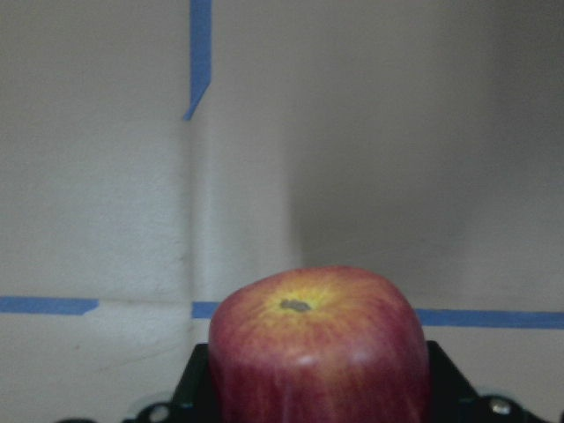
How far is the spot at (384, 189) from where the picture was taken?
200 millimetres
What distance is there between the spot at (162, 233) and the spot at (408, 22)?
154 millimetres
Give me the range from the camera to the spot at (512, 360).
220 millimetres
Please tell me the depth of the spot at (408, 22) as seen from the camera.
182 millimetres
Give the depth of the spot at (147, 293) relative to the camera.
217 millimetres
